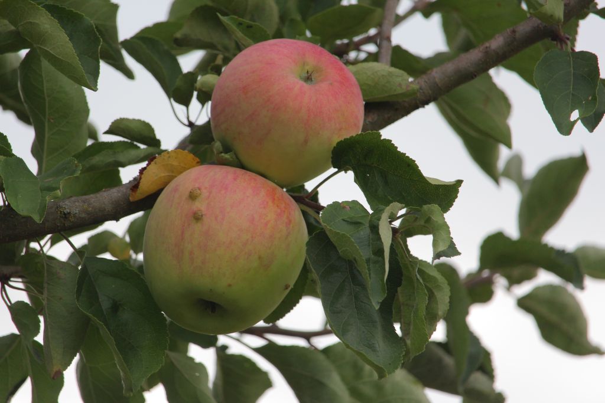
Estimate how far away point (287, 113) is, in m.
2.23
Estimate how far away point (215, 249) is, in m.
2.21
